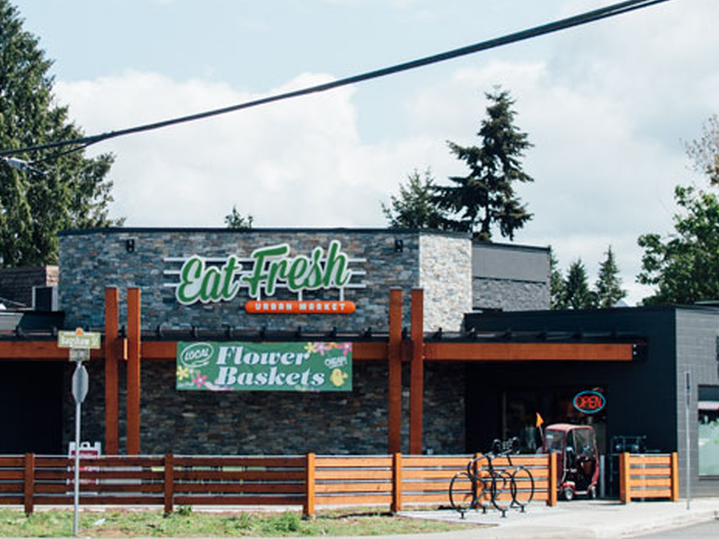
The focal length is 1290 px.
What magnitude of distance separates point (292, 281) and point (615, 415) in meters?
8.29

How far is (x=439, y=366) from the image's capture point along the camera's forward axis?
32314 mm

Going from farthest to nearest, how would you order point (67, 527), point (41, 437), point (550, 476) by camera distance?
point (41, 437) → point (550, 476) → point (67, 527)

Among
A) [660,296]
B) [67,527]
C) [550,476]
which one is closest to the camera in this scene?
[67,527]

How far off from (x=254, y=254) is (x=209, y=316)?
187 centimetres

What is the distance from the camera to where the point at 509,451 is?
26336 millimetres

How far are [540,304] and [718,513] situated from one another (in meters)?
13.2

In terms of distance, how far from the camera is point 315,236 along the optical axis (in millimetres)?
31782

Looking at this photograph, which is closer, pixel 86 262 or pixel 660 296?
pixel 86 262

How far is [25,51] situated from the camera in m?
61.4

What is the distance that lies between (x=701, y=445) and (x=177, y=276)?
13.0 meters

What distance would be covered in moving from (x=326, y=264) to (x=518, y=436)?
6.36 m

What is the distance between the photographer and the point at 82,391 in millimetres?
21052

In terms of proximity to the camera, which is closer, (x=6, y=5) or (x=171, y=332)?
(x=171, y=332)

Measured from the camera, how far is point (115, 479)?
23.7m

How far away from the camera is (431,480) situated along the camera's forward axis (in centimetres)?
2510

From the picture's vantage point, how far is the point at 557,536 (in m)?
22.1

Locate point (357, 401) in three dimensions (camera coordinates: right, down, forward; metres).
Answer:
(-0.06, 3.19, 31.10)

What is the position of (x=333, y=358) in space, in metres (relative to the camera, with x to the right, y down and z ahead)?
(-0.59, 2.06, 29.83)

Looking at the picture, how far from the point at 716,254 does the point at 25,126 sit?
31331mm

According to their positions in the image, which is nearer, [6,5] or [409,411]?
[409,411]

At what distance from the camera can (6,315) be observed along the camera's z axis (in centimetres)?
3229

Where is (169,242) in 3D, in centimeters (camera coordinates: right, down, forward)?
(-468, -67, 3174)
